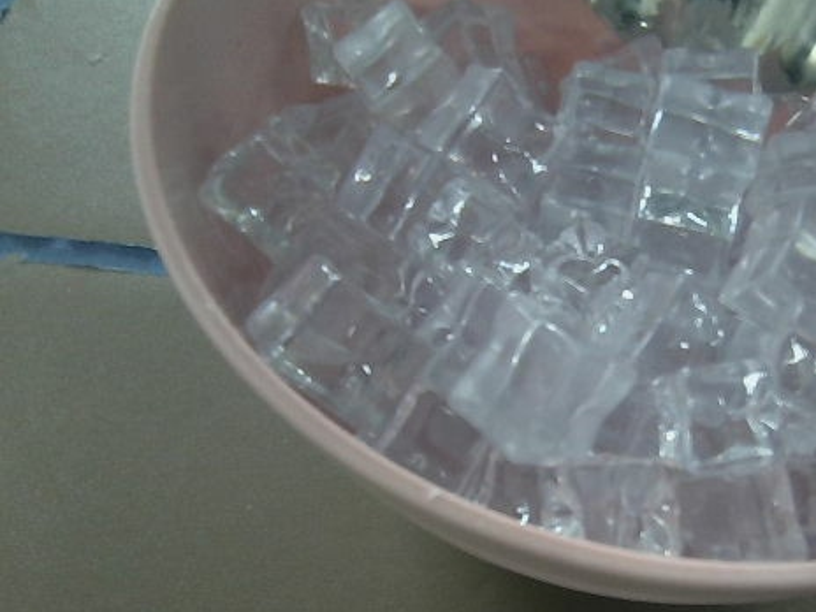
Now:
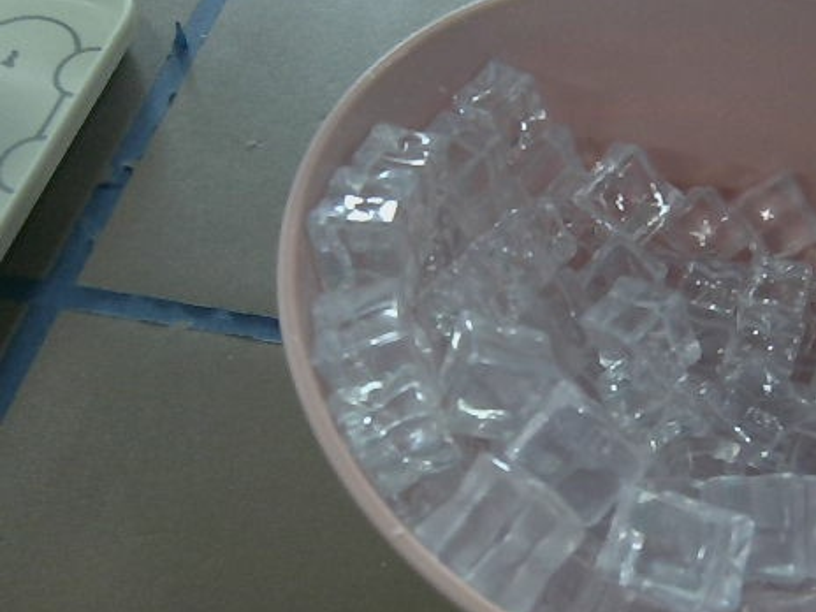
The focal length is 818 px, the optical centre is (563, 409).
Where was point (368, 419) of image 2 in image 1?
moved
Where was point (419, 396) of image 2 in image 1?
moved
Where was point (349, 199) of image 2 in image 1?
moved
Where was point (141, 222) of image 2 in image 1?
out of view
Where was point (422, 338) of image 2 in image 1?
moved
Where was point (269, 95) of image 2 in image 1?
[117, 5]
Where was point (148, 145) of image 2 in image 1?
out of view
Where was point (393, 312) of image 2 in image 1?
moved
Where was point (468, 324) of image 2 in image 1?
moved
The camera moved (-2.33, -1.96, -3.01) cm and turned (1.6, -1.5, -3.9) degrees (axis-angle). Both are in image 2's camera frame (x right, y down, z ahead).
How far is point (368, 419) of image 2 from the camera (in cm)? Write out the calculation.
In image 1: it moved, so can't triangulate
Estimated depth ≈ 16.2 cm
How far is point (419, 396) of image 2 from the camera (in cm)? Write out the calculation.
In image 1: it moved, so can't triangulate
Estimated depth ≈ 16.9 cm
